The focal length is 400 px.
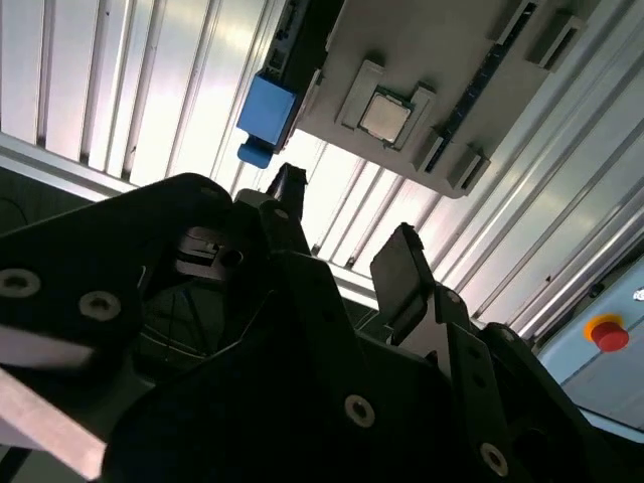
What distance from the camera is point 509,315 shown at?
17.76 inches

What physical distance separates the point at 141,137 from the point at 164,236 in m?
0.32

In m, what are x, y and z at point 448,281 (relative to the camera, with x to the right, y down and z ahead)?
(0.138, 0.045, 0.429)

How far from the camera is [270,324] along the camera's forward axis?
0.276 feet

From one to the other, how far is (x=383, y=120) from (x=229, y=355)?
28.9 cm

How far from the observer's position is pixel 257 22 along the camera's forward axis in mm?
310

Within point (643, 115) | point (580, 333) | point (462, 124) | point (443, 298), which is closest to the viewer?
point (443, 298)

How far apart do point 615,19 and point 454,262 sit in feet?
0.78

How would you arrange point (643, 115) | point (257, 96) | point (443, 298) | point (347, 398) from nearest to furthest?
1. point (347, 398)
2. point (443, 298)
3. point (257, 96)
4. point (643, 115)

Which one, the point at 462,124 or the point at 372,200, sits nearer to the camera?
the point at 462,124

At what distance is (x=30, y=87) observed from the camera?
345 mm

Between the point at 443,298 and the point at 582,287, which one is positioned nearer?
the point at 443,298

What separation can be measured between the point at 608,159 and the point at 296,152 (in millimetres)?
279

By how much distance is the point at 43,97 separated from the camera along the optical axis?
35.1 centimetres

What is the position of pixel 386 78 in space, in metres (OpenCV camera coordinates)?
(0.053, -0.128, 0.318)

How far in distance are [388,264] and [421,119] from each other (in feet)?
0.71

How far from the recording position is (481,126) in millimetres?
334

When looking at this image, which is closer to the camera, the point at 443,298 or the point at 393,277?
the point at 443,298

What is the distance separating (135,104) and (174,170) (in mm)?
66

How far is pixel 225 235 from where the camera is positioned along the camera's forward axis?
98mm

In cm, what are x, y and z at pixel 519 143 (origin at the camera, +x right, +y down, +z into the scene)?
(17.6, -8.5, 34.9)

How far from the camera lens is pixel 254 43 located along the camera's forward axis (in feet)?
1.04

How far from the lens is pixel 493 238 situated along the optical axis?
0.40 m
